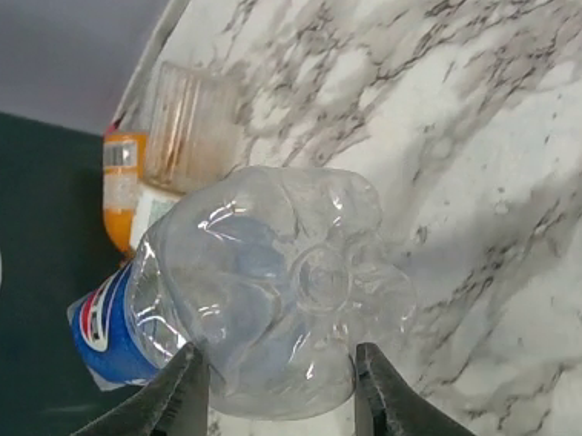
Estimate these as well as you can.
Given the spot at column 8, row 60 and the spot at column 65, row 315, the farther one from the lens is the spot at column 8, row 60.
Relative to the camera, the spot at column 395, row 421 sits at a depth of 4 inches.
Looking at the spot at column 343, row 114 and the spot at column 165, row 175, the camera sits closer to the spot at column 343, row 114.
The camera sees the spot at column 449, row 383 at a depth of 9 inches.
